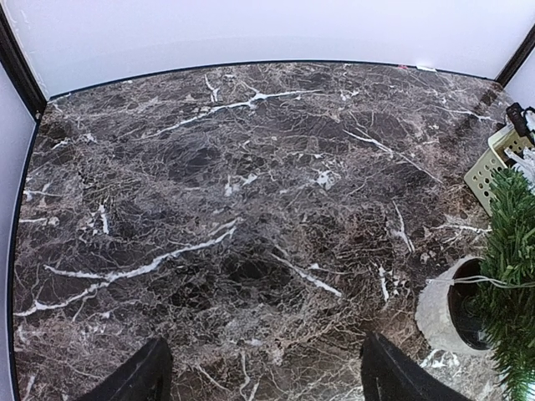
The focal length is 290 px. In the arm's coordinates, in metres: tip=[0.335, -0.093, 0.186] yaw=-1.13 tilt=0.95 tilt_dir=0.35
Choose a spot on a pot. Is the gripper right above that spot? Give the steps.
Pot: pixel (448, 322)
Where the gripper would land: (243, 353)
Error right in the image ≈ 0.181 m
Error up in the image ≈ 0.009 m
Image right, in the arm's axes = (cos(yaw), sin(yaw)) = (cos(-1.13), sin(-1.13)) = (0.427, -0.904)
Image up, in the arm's axes = (-sin(yaw), cos(yaw)) = (0.904, 0.427)
Move = error right × image right + error up × image up = 0.181 × (0.427, -0.904) + 0.009 × (0.904, 0.427) = (0.085, -0.160) m
Goal = tip + move = (0.335, -0.093) + (0.085, -0.160) = (0.420, -0.253) m
Distance to move = √(0.085² + (-0.160)²) = 0.181 m
Lined up (within 0.02 m)? 0.181 ≥ 0.02, so no
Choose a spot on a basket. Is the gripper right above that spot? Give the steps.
Basket: pixel (478, 179)
Where the gripper would land: (243, 353)
Error right in the image ≈ 0.344 m
Error up in the image ≈ 0.202 m
Image right, in the arm's axes = (cos(yaw), sin(yaw)) = (cos(-1.13), sin(-1.13)) = (0.427, -0.904)
Image up, in the arm's axes = (-sin(yaw), cos(yaw)) = (0.904, 0.427)
Move = error right × image right + error up × image up = 0.344 × (0.427, -0.904) + 0.202 × (0.904, 0.427) = (0.329, -0.225) m
Goal = tip + move = (0.335, -0.093) + (0.329, -0.225) = (0.664, -0.318) m
Distance to move = √(0.329² + (-0.225)²) = 0.399 m
Lined up (within 0.02 m)? 0.399 ≥ 0.02, so no
